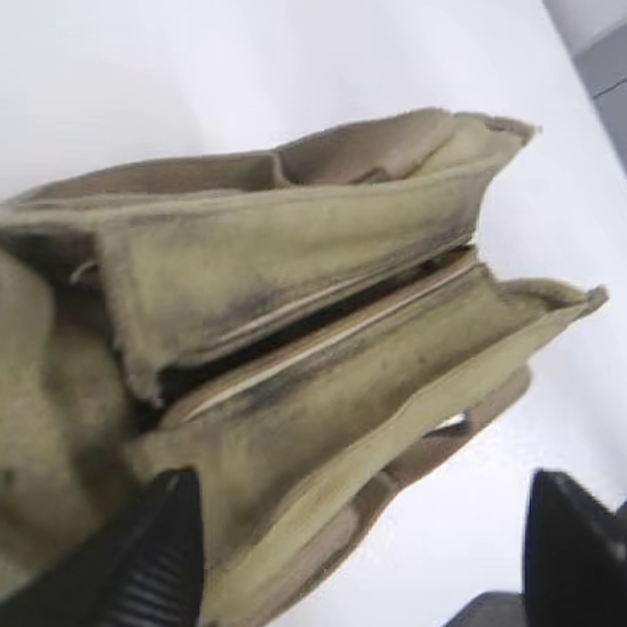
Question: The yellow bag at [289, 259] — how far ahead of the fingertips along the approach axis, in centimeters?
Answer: 8.8 cm

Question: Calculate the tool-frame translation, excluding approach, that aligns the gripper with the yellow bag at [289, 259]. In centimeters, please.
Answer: 1.9 cm left, then 2.2 cm up

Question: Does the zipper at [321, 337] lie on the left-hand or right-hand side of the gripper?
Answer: Left

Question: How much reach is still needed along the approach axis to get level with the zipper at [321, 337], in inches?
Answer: 3.7 in

